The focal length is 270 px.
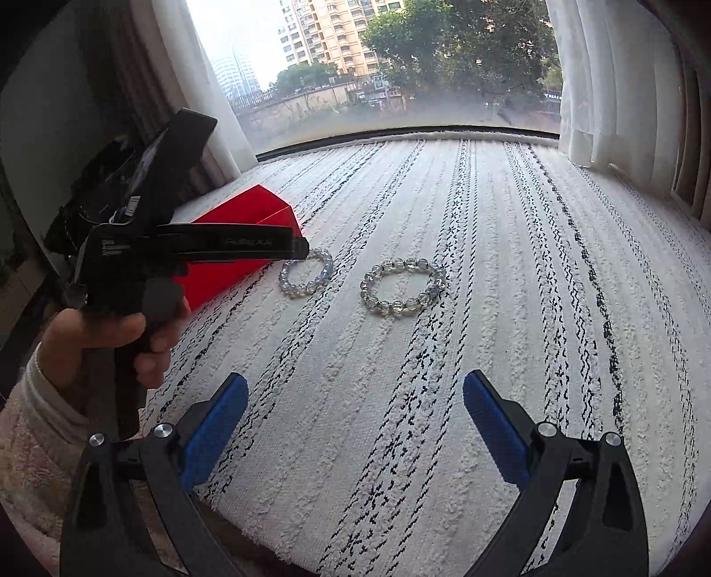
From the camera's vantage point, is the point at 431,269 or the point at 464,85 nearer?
the point at 431,269

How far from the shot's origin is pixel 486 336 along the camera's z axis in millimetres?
184

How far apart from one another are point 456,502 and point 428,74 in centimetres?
75.2

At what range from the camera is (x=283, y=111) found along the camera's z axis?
68.2 cm

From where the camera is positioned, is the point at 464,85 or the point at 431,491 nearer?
the point at 431,491

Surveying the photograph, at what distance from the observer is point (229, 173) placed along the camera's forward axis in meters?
0.735

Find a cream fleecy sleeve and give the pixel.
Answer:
(37, 425)

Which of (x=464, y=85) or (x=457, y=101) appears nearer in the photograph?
(x=464, y=85)

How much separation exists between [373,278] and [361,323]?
0.050 metres

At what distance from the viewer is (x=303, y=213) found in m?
0.410

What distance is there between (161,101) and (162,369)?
2.884ft

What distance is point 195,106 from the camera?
1.864 ft

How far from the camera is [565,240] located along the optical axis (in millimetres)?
231

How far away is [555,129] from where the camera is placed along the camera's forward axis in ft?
1.411

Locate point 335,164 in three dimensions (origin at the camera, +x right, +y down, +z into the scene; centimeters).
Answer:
(-3.9, -29.4, 56.3)

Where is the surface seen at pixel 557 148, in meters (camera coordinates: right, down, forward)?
(0.467, -0.337, 0.427)

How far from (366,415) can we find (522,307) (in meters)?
0.148

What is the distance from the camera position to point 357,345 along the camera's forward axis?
21.0 cm
